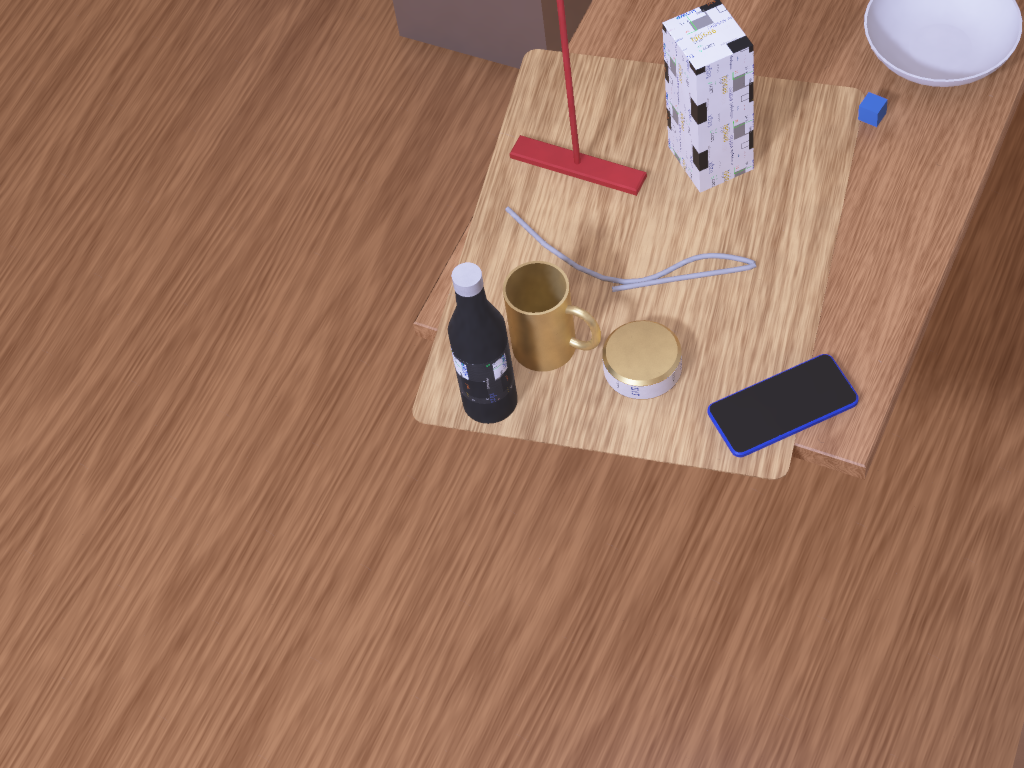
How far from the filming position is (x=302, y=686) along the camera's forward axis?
2945 mm

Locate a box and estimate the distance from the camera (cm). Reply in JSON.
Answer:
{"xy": [709, 94], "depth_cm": 235.1}

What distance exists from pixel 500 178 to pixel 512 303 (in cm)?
23.2

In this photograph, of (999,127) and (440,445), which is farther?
(440,445)

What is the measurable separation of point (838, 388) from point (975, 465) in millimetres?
789

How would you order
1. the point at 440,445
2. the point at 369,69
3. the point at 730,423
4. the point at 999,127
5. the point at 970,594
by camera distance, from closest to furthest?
the point at 730,423
the point at 999,127
the point at 970,594
the point at 440,445
the point at 369,69

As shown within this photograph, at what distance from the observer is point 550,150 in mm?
2523

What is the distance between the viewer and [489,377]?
2.266 m

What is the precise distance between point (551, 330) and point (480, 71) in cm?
129.4

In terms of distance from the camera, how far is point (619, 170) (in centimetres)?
249.8

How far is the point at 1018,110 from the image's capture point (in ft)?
11.066

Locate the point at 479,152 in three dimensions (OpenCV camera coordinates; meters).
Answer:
(-0.051, -0.364, 3.427)

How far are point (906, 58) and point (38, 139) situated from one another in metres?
1.565

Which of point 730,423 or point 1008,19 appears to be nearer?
point 730,423

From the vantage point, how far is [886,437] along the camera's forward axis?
3.074 m

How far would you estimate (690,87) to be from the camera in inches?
92.60

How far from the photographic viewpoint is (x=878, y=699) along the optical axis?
2857 millimetres

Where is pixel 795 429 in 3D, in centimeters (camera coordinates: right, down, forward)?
(29.8, 4.8, 229.1)
